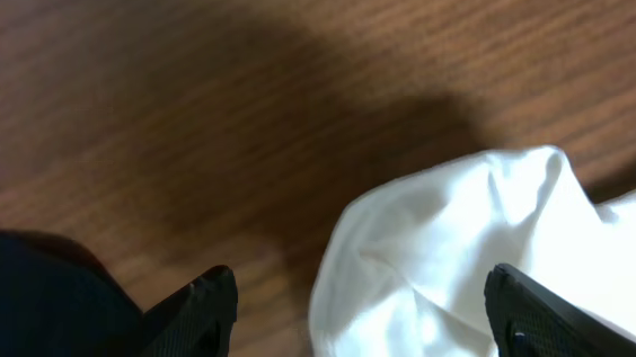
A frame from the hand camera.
Teleop check — nudging the hand 5 centimeters forward, would it still be short of the white cloth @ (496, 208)?
Answer: no
Checking alignment with the white cloth: does the arm go left or right?
Answer: In the photo, the white cloth is found to the right of the gripper.
To aim straight at the white cloth, how far up or down in the gripper frame should the gripper travel?
Answer: In the eye-in-hand camera, the up/down gap between the gripper's aim and the white cloth is 0.9 centimeters up.
